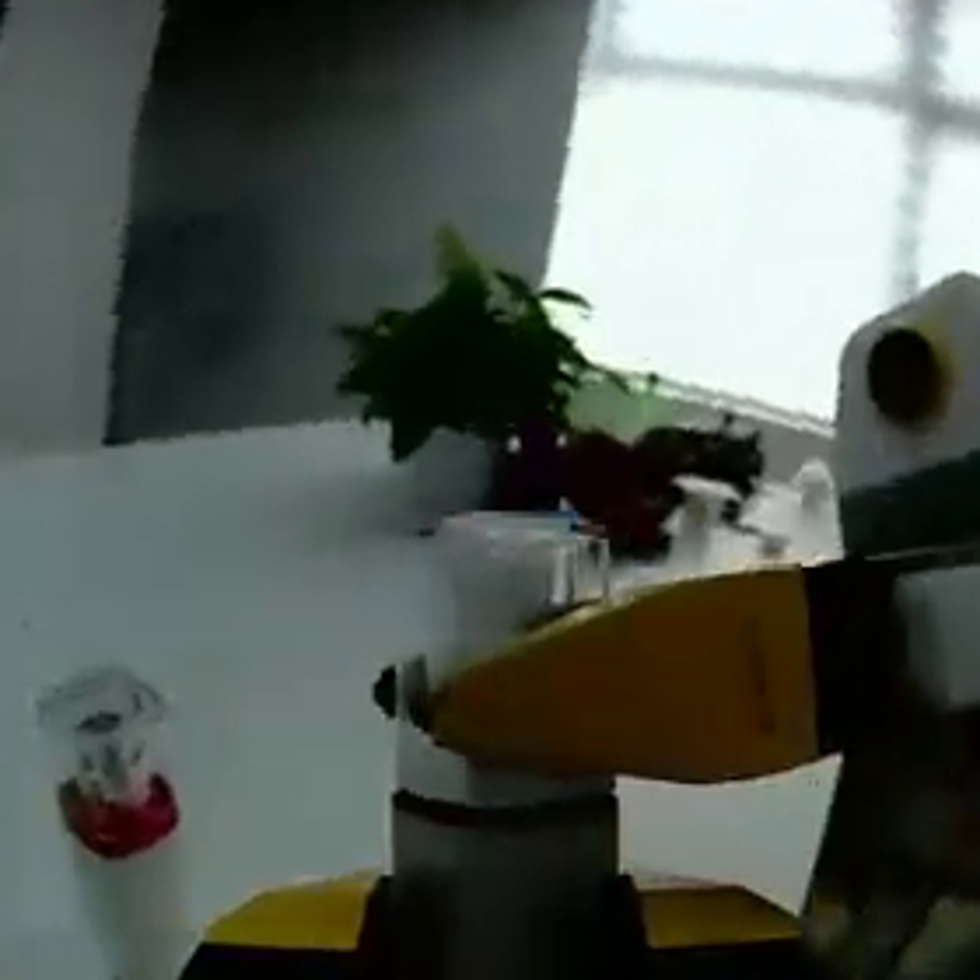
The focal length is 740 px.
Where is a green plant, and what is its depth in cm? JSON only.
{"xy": [474, 362], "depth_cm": 97.5}
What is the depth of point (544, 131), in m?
2.251
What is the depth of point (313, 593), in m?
0.728
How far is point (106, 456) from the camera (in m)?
1.098
